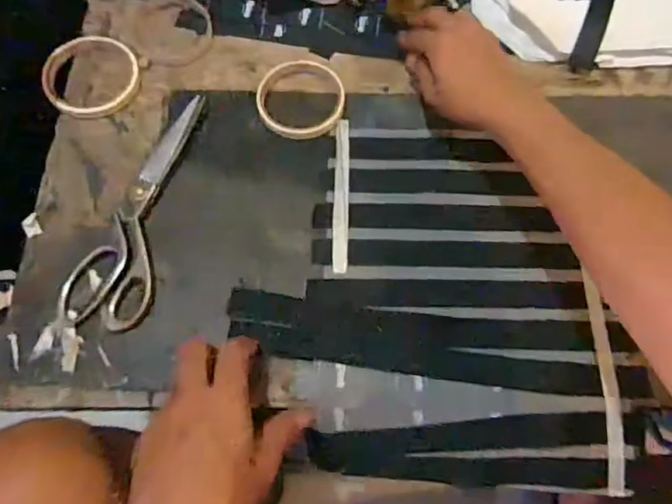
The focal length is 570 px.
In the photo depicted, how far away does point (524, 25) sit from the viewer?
1.863 ft

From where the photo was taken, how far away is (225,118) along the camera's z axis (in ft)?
1.810

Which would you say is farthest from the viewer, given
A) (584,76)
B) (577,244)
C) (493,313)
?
(584,76)

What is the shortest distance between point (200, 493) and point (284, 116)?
1.111ft

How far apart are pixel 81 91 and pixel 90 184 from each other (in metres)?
0.102

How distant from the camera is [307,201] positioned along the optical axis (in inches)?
20.95

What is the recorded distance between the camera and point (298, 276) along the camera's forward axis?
50.5 centimetres

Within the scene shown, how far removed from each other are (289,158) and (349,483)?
460mm

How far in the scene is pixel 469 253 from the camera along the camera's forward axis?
1.688ft

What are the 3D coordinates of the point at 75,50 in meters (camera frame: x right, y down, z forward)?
(-0.263, -0.207, 0.587)

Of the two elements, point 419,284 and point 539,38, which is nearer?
point 419,284

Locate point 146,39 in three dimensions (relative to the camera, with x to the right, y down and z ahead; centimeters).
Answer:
(-19.7, -22.4, 59.8)

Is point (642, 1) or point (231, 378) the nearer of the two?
point (231, 378)

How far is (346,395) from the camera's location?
0.471m

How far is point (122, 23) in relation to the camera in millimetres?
609

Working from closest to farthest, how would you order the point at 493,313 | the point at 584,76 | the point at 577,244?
the point at 577,244 → the point at 493,313 → the point at 584,76

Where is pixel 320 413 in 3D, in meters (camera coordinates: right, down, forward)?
(-0.011, 0.125, 0.467)

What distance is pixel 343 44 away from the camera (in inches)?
23.12

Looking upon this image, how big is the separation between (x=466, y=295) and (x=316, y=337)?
13.7 cm

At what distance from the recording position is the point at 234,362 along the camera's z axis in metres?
0.423

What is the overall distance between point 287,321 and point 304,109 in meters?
0.208

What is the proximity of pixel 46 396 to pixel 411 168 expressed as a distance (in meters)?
0.354
